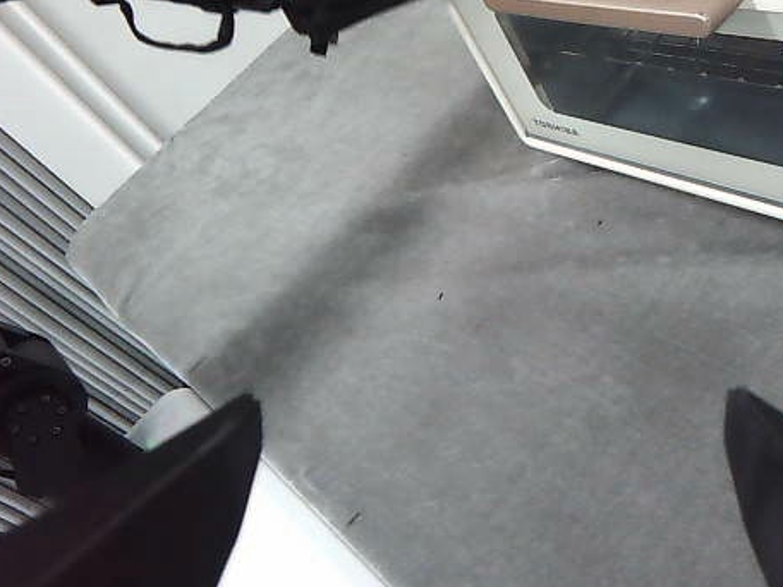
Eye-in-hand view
To center the handle at (656, 6) on the tool axis, the gripper moves 71 mm right and 42 mm up.
